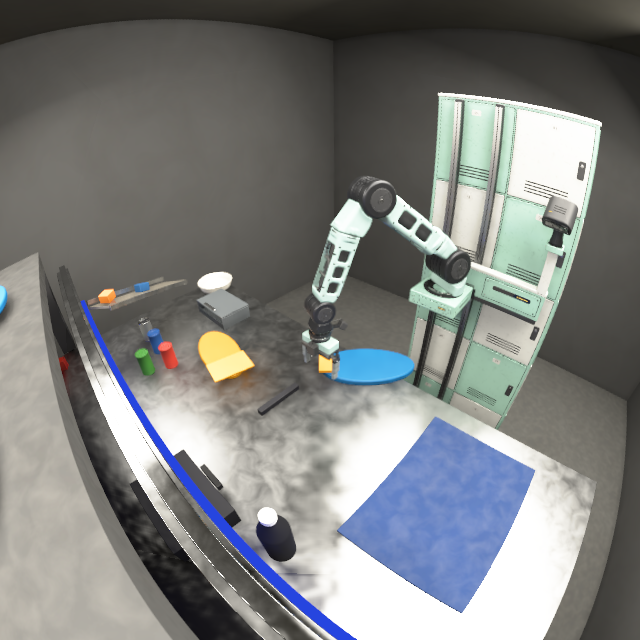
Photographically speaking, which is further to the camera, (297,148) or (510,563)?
(297,148)

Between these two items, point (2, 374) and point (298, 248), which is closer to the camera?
point (2, 374)

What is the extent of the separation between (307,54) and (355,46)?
1.432 ft

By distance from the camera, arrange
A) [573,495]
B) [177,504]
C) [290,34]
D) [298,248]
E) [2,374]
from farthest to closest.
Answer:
[298,248] → [290,34] → [573,495] → [2,374] → [177,504]

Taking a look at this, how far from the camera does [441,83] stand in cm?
185.6

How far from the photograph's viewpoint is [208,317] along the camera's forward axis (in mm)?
1381

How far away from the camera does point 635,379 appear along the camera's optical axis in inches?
64.92

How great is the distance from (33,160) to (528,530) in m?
2.600

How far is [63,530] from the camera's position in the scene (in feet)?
0.724

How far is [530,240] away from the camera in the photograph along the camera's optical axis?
894mm

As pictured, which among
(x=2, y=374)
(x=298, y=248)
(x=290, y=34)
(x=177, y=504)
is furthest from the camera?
(x=298, y=248)

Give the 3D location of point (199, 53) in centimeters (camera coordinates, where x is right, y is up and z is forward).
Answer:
(-80.4, 177.9, 153.4)

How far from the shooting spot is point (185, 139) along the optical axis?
1.796 m

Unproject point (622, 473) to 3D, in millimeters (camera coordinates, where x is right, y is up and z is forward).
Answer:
(1974, -1002, 1272)

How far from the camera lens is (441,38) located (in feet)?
5.380

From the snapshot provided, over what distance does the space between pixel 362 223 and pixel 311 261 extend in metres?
2.499

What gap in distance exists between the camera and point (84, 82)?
1.130 meters

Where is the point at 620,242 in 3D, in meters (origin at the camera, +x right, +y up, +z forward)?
(2.031, 0.524, 1.468)

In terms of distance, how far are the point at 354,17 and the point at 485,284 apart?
2.124 metres

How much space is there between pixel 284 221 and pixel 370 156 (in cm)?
97.6

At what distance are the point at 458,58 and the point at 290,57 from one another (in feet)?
4.339

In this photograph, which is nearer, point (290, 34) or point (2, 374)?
point (2, 374)

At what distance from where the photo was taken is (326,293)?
0.857m
